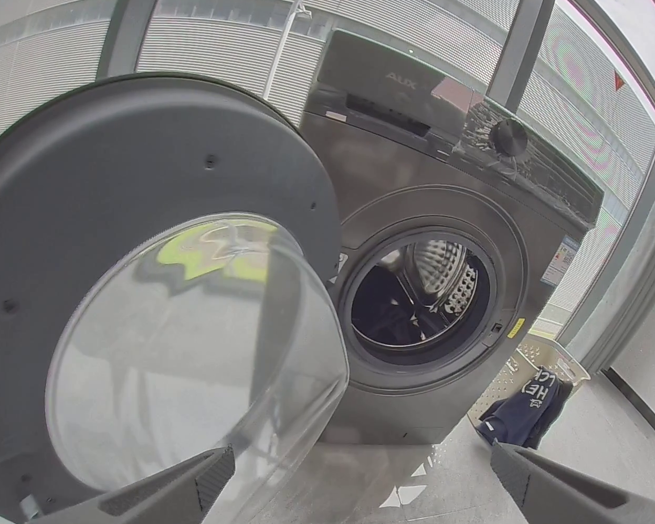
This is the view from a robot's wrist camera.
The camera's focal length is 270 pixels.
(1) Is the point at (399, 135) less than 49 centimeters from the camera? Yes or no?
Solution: Yes.
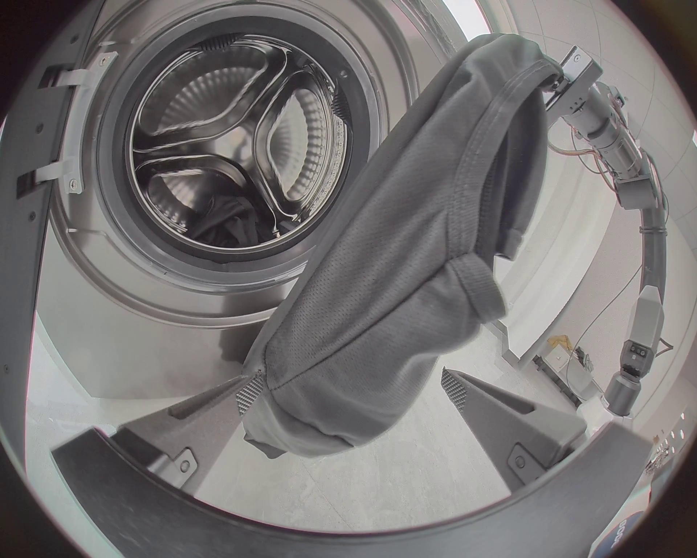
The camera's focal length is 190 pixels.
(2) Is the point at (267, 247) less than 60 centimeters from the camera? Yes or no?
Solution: Yes.
